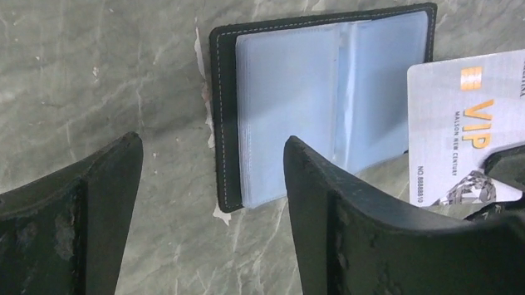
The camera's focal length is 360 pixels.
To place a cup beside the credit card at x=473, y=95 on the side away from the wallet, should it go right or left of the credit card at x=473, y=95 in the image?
Right.

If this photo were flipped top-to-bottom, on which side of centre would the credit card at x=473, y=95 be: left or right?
Right.

